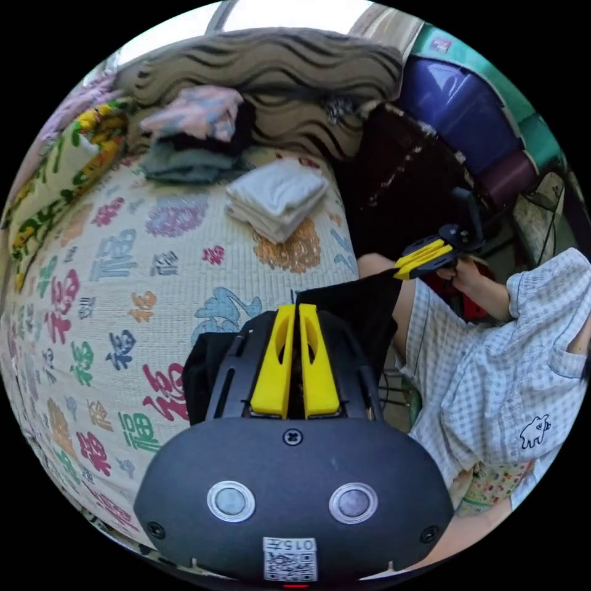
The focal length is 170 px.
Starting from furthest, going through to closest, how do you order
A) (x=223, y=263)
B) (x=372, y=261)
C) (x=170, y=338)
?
(x=372, y=261)
(x=223, y=263)
(x=170, y=338)

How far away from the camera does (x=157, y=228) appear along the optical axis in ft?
1.131

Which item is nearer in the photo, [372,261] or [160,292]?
[160,292]

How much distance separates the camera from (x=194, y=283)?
1.110ft

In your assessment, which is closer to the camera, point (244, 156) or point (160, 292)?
point (160, 292)

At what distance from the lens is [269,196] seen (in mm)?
364

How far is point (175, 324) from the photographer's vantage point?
0.303m

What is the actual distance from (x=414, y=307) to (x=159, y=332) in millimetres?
606

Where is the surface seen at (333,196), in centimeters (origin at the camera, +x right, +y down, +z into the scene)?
(13.1, -39.2, 56.6)

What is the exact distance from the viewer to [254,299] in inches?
14.42

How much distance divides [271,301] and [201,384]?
22.1 centimetres

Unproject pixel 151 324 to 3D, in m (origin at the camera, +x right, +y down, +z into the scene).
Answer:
(-0.310, 0.048, 0.286)

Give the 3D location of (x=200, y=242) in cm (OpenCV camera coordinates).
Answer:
(-23.8, -14.5, 36.7)

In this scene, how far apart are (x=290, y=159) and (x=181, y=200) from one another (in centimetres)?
37.7

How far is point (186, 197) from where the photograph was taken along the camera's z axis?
1.296 ft

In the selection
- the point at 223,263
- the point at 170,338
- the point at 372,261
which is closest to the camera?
the point at 170,338

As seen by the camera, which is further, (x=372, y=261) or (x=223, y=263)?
(x=372, y=261)

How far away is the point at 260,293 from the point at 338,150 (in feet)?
2.451

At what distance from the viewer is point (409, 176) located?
1.383 feet

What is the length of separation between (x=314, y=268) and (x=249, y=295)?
17.5 centimetres

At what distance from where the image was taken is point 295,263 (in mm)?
419

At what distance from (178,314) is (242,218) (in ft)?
0.914

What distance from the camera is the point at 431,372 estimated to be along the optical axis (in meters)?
0.364
